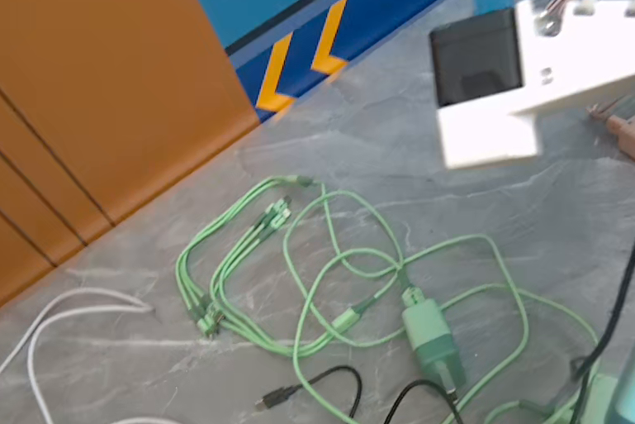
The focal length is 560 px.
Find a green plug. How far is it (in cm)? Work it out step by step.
Location: (425, 324)
Edge pixels: (408, 288), (454, 395)
Apparent size = sqrt((454 - 408)**2 + (395 - 288)**2) = 116 px
Physical size ~ 7.9 cm
Distance from the camera = focal length * physical size / apparent size = 560 * 7.9 / 116 = 38.1 cm
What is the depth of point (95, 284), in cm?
54.7
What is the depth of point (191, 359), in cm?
45.4
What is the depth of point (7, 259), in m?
0.582
